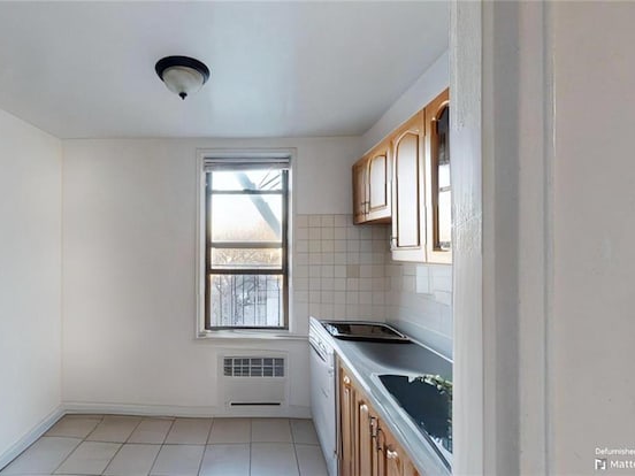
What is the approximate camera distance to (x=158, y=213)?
3.25 m

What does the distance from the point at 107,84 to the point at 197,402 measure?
8.51ft

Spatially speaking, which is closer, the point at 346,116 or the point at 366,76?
the point at 366,76

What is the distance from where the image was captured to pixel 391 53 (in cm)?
188

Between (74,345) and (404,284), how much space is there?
2.90 meters

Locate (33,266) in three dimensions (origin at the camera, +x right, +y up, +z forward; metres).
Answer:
(-2.24, -0.22, 2.84)

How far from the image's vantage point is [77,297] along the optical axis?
3221mm

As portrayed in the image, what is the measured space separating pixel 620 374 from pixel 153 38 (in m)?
1.97

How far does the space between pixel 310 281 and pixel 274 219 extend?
26.6 inches

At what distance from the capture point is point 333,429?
2297mm

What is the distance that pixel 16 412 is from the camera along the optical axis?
2627 mm

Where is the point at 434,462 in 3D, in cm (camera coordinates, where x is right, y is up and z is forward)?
(32, -61, 102)

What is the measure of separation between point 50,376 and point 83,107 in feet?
7.31

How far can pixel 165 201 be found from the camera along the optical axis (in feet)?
10.7

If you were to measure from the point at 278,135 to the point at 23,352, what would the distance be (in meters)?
2.62

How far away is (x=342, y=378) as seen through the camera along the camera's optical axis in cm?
216

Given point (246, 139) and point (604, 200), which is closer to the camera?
point (604, 200)

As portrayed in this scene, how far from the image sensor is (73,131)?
3030mm

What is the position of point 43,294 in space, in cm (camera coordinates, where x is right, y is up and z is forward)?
(-225, -47, 295)

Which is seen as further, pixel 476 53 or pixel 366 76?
pixel 366 76

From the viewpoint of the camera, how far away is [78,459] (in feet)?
8.37

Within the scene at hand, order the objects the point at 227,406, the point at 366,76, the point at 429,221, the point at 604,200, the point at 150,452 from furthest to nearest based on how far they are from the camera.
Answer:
1. the point at 227,406
2. the point at 150,452
3. the point at 366,76
4. the point at 429,221
5. the point at 604,200

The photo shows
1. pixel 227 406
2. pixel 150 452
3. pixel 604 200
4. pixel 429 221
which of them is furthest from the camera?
pixel 227 406
